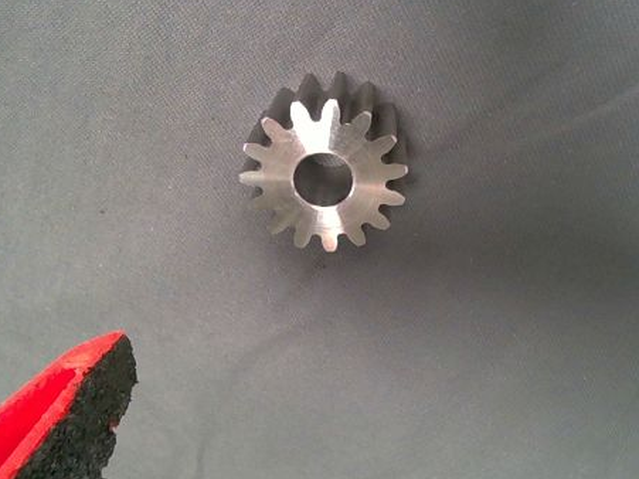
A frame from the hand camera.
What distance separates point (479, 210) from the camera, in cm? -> Point (479, 210) sits about 16.2 cm away.
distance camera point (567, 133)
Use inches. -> Approximately 5.8 in.
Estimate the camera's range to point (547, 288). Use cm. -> Depth: 17.4 cm.
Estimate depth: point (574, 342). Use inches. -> 7.2 in, roughly.
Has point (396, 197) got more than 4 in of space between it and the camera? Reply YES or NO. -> YES.
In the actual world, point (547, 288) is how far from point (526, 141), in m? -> About 0.052 m apart.
